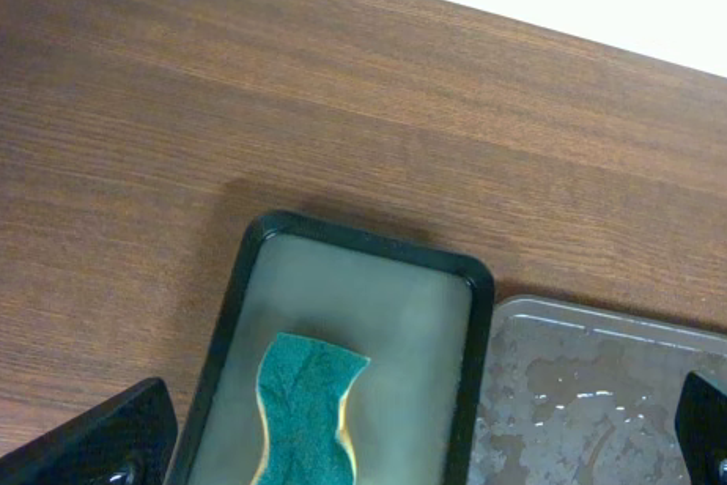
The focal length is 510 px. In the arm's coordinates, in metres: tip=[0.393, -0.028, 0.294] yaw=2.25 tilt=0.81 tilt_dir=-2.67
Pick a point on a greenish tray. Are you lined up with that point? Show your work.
Greenish tray: pixel (431, 466)
Going straight down, the gripper lands at: (342, 401)
Offset right in the image: about 0.068 m
Offset up in the image: about -0.045 m
Image right, in the arm's axes = (cos(yaw), sin(yaw)) = (cos(2.25), sin(2.25)) = (-0.628, 0.778)
Image up, in the arm's axes = (-sin(yaw), cos(yaw)) = (-0.778, -0.628)
Move = offset right * image right + offset up * image up = 0.068 * (-0.628, 0.778) + (-0.045) * (-0.778, -0.628) = (-0.008, 0.081) m
Goal = tip + move = (0.393, -0.028) + (-0.008, 0.081) = (0.385, 0.053) m
Distance to move = sqrt((-0.008)^2 + 0.081^2) = 0.081 m
Lined up (within 0.02 m)? 0.081 >= 0.02, so no
